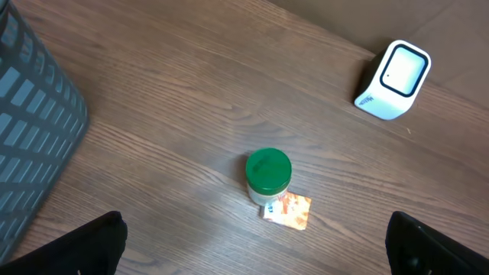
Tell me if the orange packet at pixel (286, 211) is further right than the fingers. Yes.
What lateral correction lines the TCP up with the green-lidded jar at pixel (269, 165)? 34 millimetres to the right.
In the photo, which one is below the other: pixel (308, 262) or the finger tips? Pixel (308, 262).
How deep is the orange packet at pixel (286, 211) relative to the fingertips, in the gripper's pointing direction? Approx. 240 millimetres.
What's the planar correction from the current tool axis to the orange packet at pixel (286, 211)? 67 millimetres to the right; 213 millimetres down.
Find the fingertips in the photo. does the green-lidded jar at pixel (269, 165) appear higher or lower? Higher.
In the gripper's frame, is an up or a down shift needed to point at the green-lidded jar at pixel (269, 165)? Down.
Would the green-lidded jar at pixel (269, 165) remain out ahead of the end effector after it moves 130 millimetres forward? Yes.
